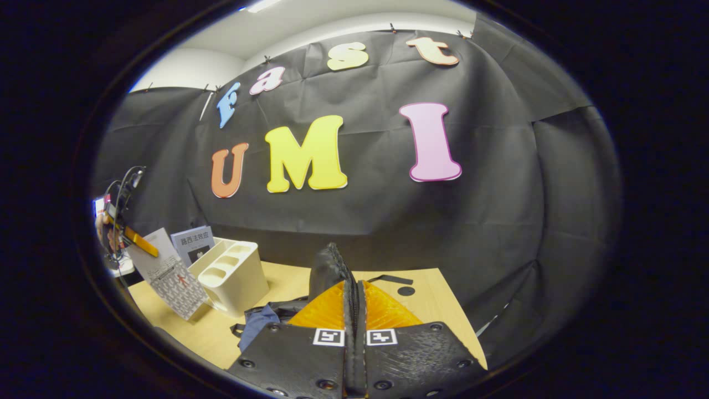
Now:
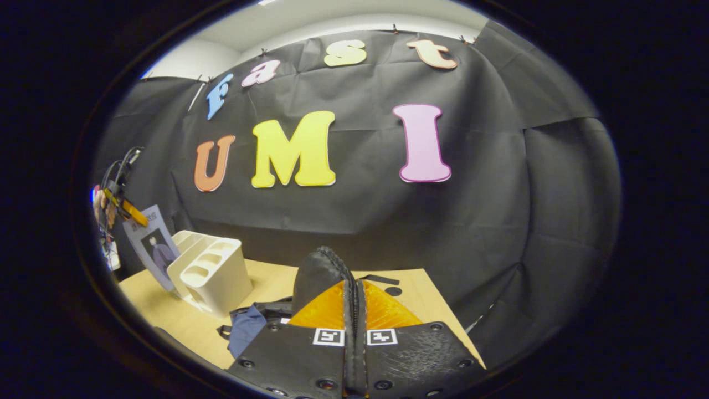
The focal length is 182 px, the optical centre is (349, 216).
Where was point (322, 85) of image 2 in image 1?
[328, 89]
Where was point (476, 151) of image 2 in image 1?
[485, 147]
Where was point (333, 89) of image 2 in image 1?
[339, 93]
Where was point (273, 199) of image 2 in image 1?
[288, 203]
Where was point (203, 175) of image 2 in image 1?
[220, 182]
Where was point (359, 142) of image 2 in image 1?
[369, 144]
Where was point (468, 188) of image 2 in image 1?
[480, 185]
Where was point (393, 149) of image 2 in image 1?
[402, 150]
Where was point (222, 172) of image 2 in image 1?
[238, 179]
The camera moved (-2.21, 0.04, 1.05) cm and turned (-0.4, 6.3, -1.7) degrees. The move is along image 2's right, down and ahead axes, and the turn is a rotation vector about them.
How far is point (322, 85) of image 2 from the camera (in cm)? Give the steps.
In image 1: (328, 89)
Lens distortion: too large to triangulate
Depth by eye ≈ 52.8 cm
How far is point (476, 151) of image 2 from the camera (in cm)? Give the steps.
In image 1: (485, 147)
Lens distortion: too large to triangulate
Depth by eye ≈ 45.0 cm
